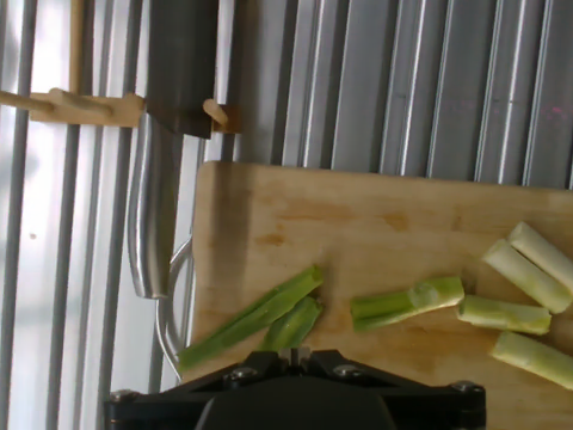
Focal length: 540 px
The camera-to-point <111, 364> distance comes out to 44 cm.
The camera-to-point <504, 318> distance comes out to 40 cm.
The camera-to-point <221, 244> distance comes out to 41 cm.
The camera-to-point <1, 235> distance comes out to 43 cm.
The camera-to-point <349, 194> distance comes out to 41 cm.
